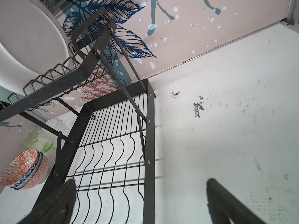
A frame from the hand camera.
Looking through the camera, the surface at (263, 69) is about 34.3cm away.
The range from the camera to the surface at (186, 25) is 45.6cm.
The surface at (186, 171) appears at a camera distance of 27.1cm.
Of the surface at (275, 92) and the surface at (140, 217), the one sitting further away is the surface at (275, 92).
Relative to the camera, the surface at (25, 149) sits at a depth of 67.5cm.
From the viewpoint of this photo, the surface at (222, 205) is 7.9cm away.
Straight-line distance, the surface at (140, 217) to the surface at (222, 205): 23.5cm.
